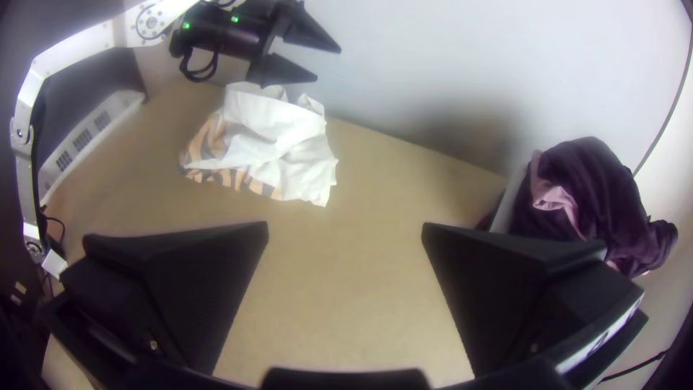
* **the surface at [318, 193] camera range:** 38.0 cm.
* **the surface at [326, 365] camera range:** 22.8 cm.
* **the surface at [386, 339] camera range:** 25.6 cm.
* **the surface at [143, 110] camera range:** 58.0 cm.
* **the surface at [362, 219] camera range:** 38.5 cm.
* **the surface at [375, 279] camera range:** 31.7 cm.
